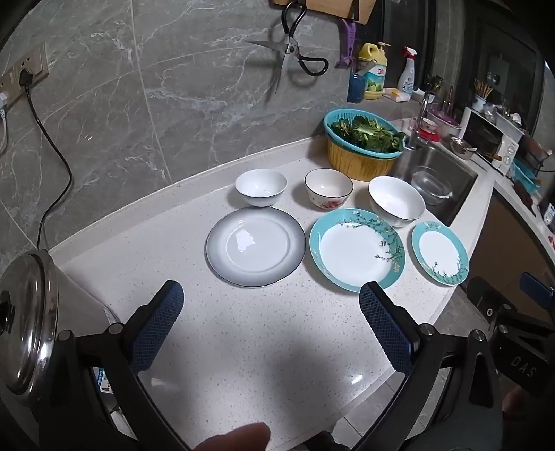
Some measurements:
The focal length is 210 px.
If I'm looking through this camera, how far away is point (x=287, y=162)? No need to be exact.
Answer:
0.72 m
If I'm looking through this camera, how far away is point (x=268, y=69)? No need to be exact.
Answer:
0.48 m
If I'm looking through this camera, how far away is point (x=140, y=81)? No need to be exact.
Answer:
0.33 m
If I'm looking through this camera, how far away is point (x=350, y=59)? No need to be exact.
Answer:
0.54 m
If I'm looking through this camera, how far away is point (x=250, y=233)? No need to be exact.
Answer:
0.52 m
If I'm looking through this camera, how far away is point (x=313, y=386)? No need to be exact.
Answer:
0.29 m
